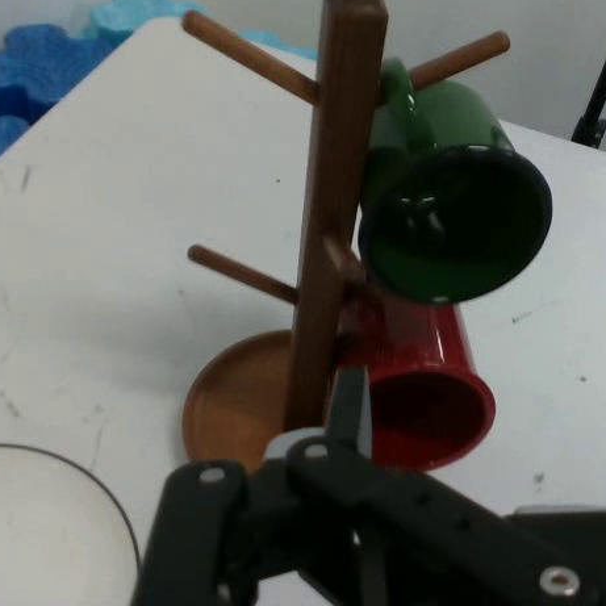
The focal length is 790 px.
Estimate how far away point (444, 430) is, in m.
0.483
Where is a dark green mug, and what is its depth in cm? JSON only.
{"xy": [456, 208], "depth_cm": 41.8}
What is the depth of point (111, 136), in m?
0.693
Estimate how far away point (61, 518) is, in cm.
45.8
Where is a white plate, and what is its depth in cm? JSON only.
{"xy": [59, 540], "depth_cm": 45.0}
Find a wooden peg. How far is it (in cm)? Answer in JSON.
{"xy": [200, 254], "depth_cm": 38.9}
